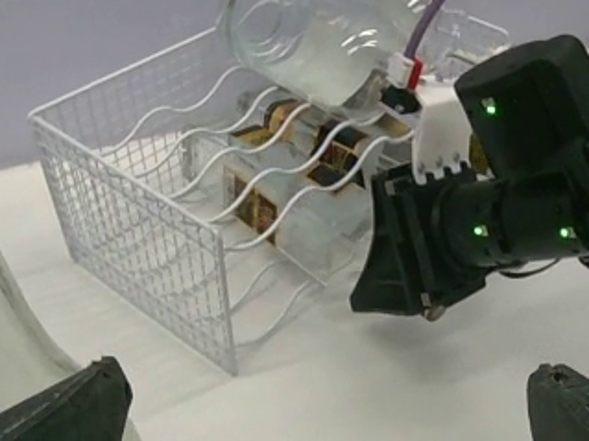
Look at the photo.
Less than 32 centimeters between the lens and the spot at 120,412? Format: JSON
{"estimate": true}
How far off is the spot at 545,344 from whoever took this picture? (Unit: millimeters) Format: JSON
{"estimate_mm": 572}
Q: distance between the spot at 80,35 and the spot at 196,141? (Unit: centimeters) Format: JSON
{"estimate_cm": 14.5}
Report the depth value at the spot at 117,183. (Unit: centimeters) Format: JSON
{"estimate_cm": 53.4}
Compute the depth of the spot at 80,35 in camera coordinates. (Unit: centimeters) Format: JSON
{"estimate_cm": 71.3}
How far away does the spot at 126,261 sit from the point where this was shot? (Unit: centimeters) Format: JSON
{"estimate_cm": 59.8}
